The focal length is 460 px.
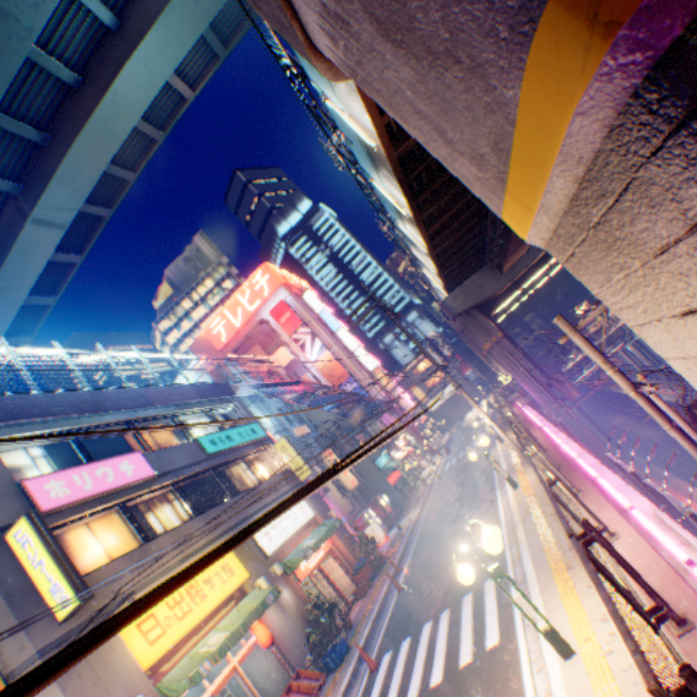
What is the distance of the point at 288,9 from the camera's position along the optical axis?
470 centimetres

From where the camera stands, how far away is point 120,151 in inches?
968

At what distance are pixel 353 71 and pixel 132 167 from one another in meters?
25.6

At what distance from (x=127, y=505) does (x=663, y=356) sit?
1470 cm

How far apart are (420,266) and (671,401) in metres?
19.6

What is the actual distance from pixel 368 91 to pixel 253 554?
16.6 metres

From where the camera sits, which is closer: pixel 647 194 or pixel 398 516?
pixel 647 194

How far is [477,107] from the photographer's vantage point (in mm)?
3081

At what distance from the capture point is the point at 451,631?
11.1 meters

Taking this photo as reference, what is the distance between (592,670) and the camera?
6.40m

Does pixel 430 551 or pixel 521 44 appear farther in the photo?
pixel 430 551

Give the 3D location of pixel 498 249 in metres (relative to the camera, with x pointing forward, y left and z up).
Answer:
(27.26, -8.43, 5.49)

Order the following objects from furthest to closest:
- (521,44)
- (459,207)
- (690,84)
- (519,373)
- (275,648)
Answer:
(519,373) → (459,207) → (275,648) → (521,44) → (690,84)

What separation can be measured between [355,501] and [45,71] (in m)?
28.6

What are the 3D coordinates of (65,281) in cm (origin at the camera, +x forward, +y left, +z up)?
(2823, 1760, 408)

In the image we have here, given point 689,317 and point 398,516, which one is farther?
point 398,516

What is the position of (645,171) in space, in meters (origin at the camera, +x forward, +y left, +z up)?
(2.30, -1.38, 0.81)

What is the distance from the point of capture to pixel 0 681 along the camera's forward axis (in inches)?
333

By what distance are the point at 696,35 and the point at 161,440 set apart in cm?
1969

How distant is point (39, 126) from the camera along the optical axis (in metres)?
20.6

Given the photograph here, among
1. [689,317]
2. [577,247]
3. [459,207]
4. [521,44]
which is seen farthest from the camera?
[459,207]

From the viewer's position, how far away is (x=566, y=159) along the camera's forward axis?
107 inches

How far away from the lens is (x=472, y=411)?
71729 millimetres
